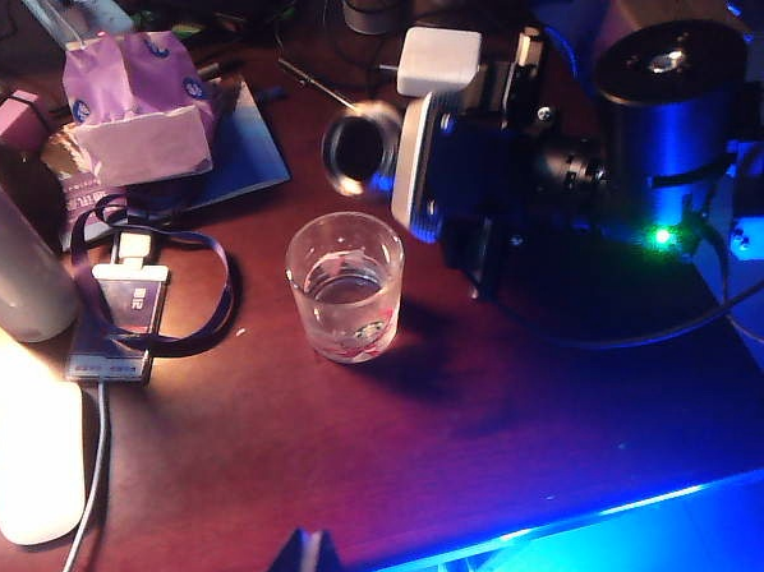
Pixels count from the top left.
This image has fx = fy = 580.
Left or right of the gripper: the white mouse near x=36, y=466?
Left

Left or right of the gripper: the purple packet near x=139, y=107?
Left

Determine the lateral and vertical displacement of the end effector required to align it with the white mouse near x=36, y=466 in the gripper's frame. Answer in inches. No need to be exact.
Left by 9 in, down by 8 in

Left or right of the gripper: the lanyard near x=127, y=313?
Left

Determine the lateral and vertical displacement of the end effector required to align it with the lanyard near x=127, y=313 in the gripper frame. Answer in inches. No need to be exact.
Left by 7 in, down by 6 in

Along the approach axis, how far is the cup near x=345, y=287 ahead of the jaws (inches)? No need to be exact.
Roughly 13 in

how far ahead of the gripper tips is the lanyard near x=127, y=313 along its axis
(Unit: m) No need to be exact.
Roughly 0.34 m

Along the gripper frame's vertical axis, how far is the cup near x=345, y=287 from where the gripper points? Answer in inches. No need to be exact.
Down by 5 in

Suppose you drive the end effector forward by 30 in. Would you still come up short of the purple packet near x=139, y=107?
No

